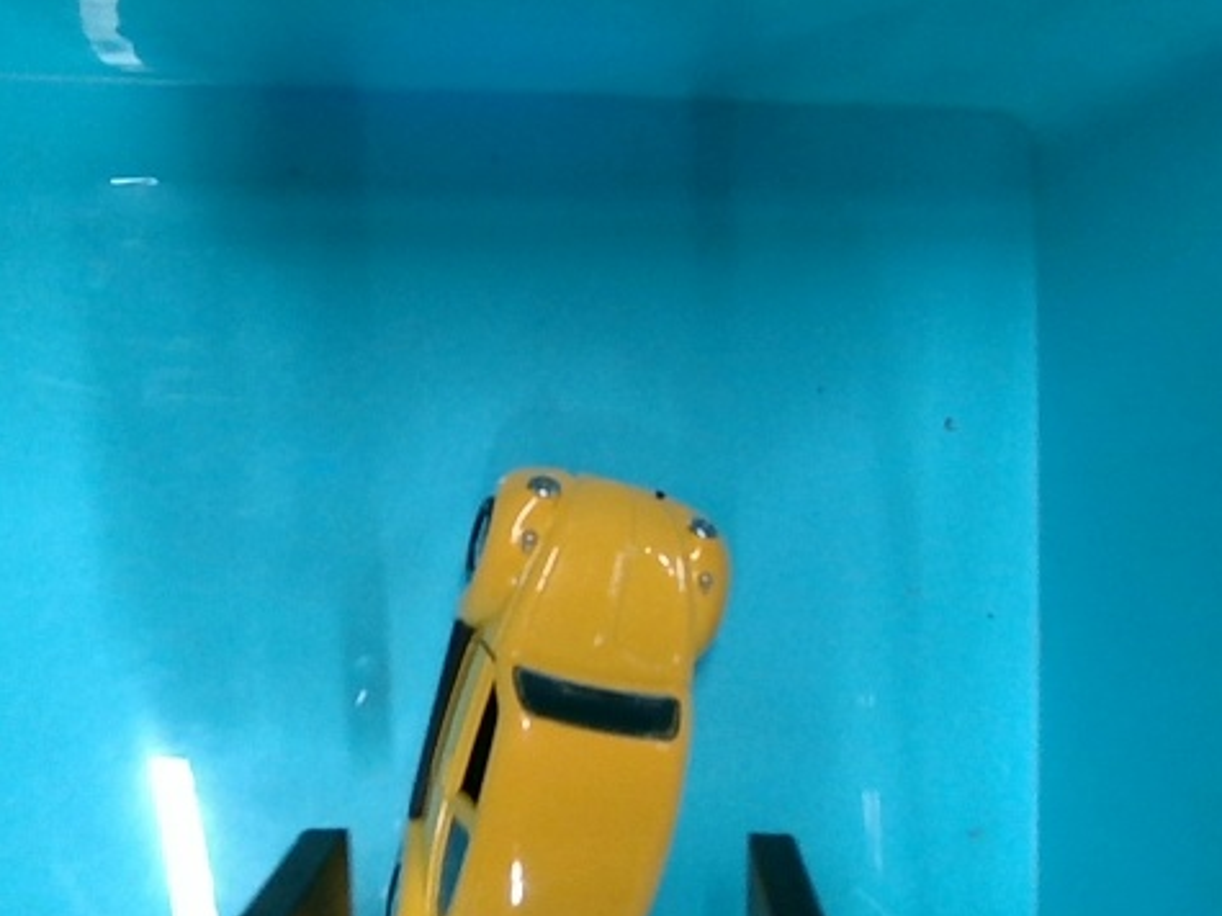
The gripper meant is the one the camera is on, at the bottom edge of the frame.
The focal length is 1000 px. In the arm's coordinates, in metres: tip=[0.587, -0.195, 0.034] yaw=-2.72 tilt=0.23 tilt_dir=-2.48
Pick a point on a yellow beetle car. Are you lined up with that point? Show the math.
Yellow beetle car: at (567, 750)
Going straight down, the gripper lands at: (552, 874)
Offset right in the image ≈ 0.003 m
Offset up in the image ≈ 0.022 m
Image right, in the arm's axes = (cos(yaw), sin(yaw)) = (cos(-2.72), sin(-2.72)) = (-0.912, -0.409)
Image up, in the arm's axes = (-sin(yaw), cos(yaw)) = (0.409, -0.912)
Move = offset right × image right + offset up × image up = 0.003 × (-0.912, -0.409) + 0.022 × (0.409, -0.912) = (0.006, -0.021) m
Target = tip + move = (0.587, -0.195) + (0.006, -0.021) = (0.593, -0.216) m
Length of the move = √(0.006² + (-0.021)²) = 0.022 m
Lined up (within 0.02 m)? 0.022 ≥ 0.02, so no
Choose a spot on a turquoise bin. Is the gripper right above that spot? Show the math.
Turquoise bin: at (52, 544)
Going straight down, the gripper lands at: (552, 874)
Offset right in the image ≈ -0.086 m
Offset up in the image ≈ 0.055 m
Image right, in the arm's axes = (cos(yaw), sin(yaw)) = (cos(-2.72), sin(-2.72)) = (-0.912, -0.409)
Image up, in the arm's axes = (-sin(yaw), cos(yaw)) = (0.409, -0.912)
Move = offset right × image right + offset up × image up = -0.086 × (-0.912, -0.409) + 0.055 × (0.409, -0.912) = (0.101, -0.015) m
Target = tip + move = (0.587, -0.195) + (0.101, -0.015) = (0.688, -0.210) m
Length of the move = √(0.101² + (-0.015)²) = 0.102 m
Lined up (within 0.02 m)? 0.102 ≥ 0.02, so no
